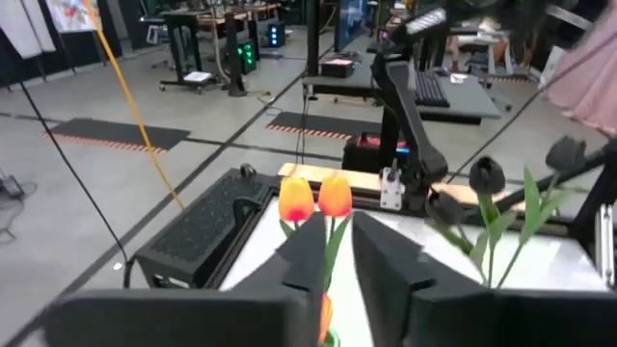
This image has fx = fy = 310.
Edge to edge, the tulip at x=296, y=202 spans 3.3 cm.
In the depth comparison of the tulip at x=296, y=202 and the stem at x=522, y=245, the closer one is the tulip.
